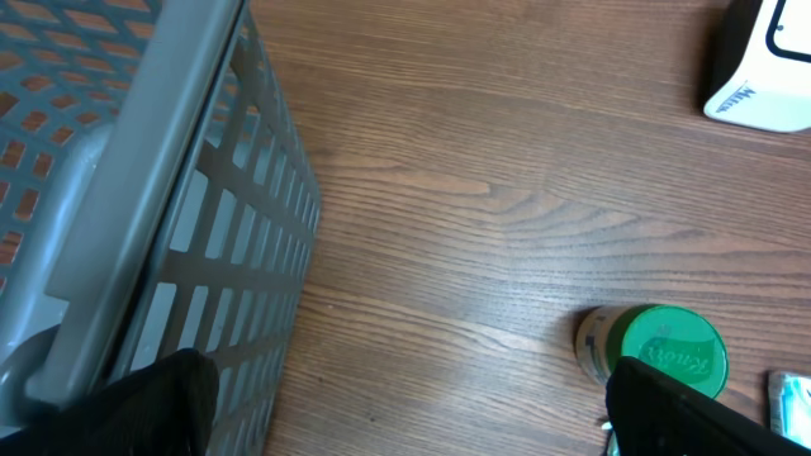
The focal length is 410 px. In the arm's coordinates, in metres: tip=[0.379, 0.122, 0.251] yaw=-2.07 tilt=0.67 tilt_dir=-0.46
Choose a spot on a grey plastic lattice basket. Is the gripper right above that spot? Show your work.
Grey plastic lattice basket: pixel (161, 198)
Where the gripper would land: (415, 335)
Error right in the image ~ -0.050 m
Error up in the image ~ 0.037 m
Image right, in the arm's axes = (cos(yaw), sin(yaw)) = (cos(-2.07), sin(-2.07)) = (-0.479, -0.878)
Image up, in the arm's axes = (-sin(yaw), cos(yaw)) = (0.878, -0.479)
Move = error right * image right + error up * image up = -0.050 * (-0.479, -0.878) + 0.037 * (0.878, -0.479) = (0.056, 0.026) m
Goal = tip + move = (0.379, 0.122) + (0.056, 0.026) = (0.435, 0.148) m
Distance to move = sqrt(0.056**2 + 0.026**2) = 0.062 m
Lined up (within 0.02 m)? 0.062 >= 0.02, so no
